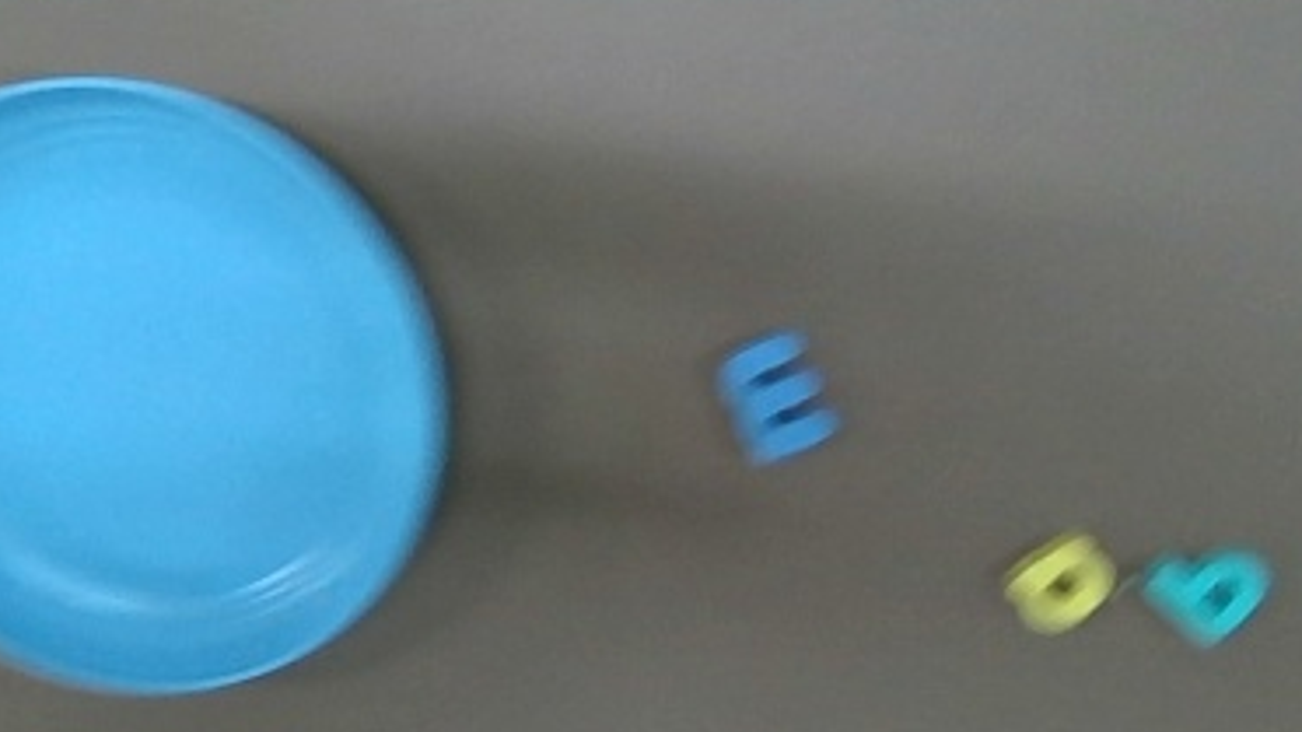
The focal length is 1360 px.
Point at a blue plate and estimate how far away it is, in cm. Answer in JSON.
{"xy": [127, 394], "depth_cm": 43.2}
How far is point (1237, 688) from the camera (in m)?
0.435
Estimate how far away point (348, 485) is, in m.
0.430
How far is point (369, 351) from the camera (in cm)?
41.8
